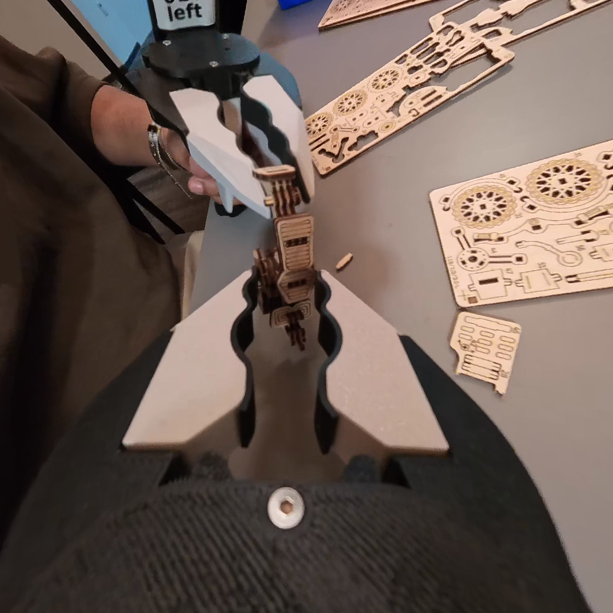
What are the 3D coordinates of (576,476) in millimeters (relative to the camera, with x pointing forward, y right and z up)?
(136, 110, -70)

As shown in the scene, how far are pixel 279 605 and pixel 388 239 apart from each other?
20.5 cm

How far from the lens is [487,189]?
202 mm

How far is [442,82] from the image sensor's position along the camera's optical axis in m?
0.259

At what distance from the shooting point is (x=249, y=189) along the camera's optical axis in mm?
149

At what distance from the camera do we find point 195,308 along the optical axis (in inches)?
10.26

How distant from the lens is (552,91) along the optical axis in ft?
0.709

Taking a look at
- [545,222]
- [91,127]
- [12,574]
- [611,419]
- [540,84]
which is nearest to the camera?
[12,574]

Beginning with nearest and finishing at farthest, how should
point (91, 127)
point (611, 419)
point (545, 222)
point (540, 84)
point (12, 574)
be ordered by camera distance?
point (12, 574), point (611, 419), point (545, 222), point (540, 84), point (91, 127)

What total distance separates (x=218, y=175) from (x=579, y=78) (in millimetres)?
251

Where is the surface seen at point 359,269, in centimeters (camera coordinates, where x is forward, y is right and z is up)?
(21.6, 3.5, 2.7)

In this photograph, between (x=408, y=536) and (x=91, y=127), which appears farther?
(x=91, y=127)

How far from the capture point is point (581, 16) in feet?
0.765

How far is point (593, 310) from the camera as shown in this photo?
15.8 cm

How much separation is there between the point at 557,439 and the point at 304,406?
0.121 metres

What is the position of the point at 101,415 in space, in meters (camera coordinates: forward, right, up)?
(0.066, -0.047, -0.024)

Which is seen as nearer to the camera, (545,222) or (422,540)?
(422,540)

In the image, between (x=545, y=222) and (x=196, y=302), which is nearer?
(x=545, y=222)

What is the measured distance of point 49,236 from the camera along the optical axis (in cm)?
26.7

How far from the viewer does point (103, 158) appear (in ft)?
1.171

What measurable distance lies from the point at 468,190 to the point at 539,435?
5.86 inches

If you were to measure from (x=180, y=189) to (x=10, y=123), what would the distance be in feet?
5.100

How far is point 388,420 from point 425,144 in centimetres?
23.9
